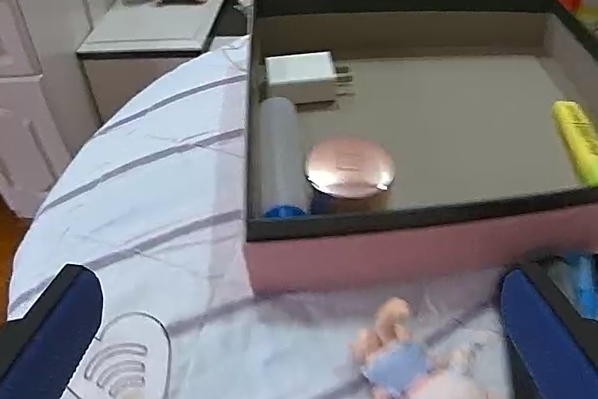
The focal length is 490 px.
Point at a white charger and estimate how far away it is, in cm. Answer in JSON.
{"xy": [302, 78], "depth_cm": 35.8}
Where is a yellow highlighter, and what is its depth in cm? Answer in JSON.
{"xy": [588, 142], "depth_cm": 30.7}
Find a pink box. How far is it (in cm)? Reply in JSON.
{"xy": [469, 241], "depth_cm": 23.6}
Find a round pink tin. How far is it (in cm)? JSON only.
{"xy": [351, 166], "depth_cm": 24.9}
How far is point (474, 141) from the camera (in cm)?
33.5
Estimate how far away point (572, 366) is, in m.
0.072
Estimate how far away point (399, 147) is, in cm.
33.2
